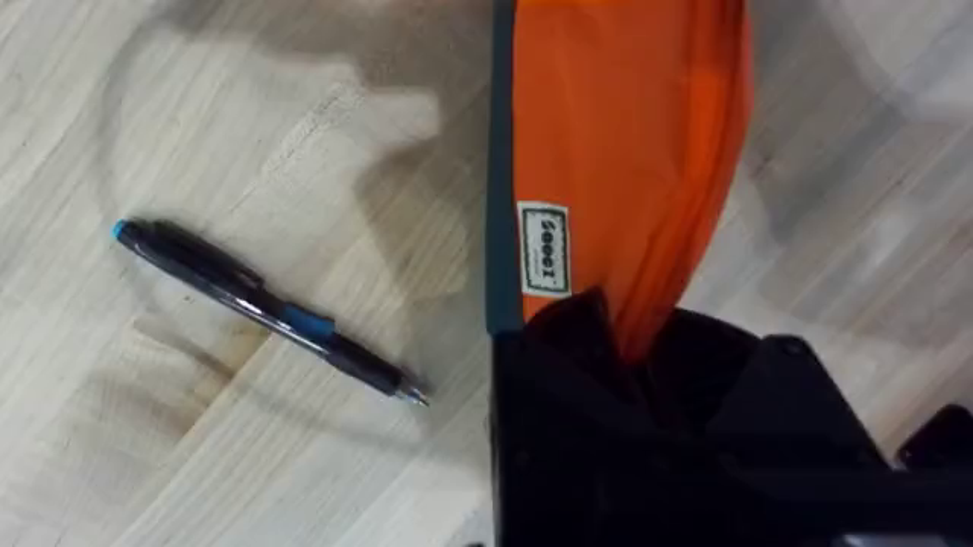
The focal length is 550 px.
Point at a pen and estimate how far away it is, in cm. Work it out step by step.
Position in the image: (157, 240)
Edge pixels: (121, 220), (419, 388)
Apparent size = √((419 − 121)² + (388 − 220)²) = 342 px
True size ≈ 14.0 cm
Distance from the camera = focal length × true size / apparent size = 550 × 14.0 / 342 = 22.5 cm
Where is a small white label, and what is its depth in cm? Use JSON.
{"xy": [545, 248], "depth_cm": 21.0}
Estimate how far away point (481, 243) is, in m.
0.25
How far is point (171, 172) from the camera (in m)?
0.22
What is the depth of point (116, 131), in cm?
20.9
